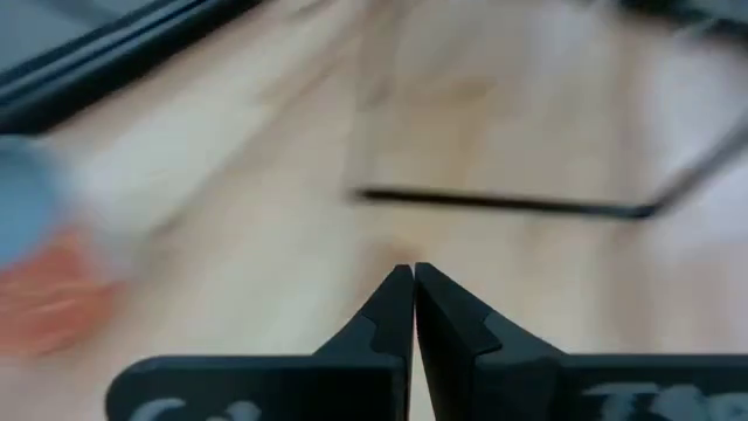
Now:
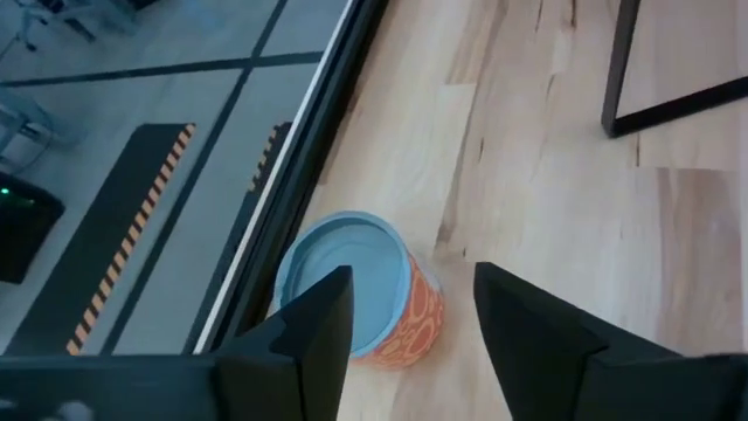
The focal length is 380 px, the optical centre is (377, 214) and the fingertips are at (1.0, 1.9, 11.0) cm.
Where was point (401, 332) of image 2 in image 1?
[5, 294]
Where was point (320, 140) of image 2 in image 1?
[81, 88]
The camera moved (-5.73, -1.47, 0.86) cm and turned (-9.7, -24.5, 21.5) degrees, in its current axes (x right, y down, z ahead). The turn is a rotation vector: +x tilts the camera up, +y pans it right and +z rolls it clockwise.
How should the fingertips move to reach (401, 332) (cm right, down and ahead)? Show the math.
Match in image 1: (5, 294)
Lens distortion: small
Without the rotation = (5, 294) rotated by (9.7, 24.5, -21.5) degrees = (272, 290)
Disparity in x = 272 − 401 = -129 px
Pixels from centre = 272 − 377 = -105 px
Depth = (focal length × move right − pixels from centre × move ahead) ÷ disparity = (380 × (-5.73) − (-105) × 0.86) ÷ (-129) = (-2177.4 − (-90.3)) ÷ (-129) = -2087.1 ÷ (-129) = 16.2 cm
Right of the camera = (x − centre x) × depth ÷ focal length = (401 − 377) × 16.2 ÷ 380 = 1.0 cm
Down from the camera = (y − centre y) × depth ÷ focal length = (332 − 214) × 16.2 ÷ 380 = 5.0 cm
From the fingertips = (right, down, depth) − fingertips = (1.0, 5.0, 16.2) − (1.0, 1.9, 11.0) = (0.0, 3.1, 5.2) cm
Between the fingers? no
